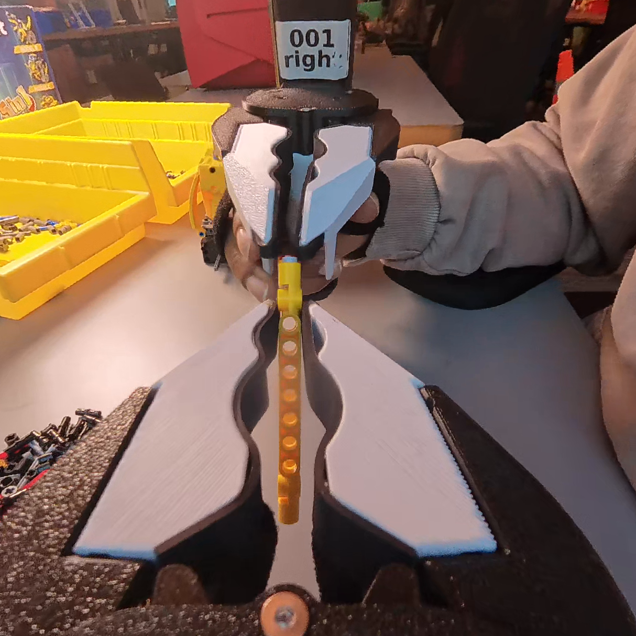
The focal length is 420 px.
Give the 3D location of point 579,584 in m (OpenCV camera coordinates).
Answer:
(0.037, 0.038, 0.059)

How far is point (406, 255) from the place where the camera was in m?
0.35

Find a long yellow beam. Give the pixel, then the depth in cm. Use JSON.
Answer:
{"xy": [288, 414], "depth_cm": 13.8}

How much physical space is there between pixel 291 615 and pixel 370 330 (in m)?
0.30

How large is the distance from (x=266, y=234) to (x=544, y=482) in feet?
0.67

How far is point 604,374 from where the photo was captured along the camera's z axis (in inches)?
11.34

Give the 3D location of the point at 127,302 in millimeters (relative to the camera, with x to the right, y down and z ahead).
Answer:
(-180, -13, 389)

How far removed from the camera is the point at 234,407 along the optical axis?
0.09 meters

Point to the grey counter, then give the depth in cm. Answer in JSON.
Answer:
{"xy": [474, 338], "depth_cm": 34.0}

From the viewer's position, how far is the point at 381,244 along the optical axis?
32.7 cm

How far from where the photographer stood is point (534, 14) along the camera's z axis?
1.01m

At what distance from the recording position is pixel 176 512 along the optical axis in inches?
2.57

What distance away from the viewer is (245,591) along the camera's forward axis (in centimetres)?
18.1

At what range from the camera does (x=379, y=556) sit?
0.07 meters
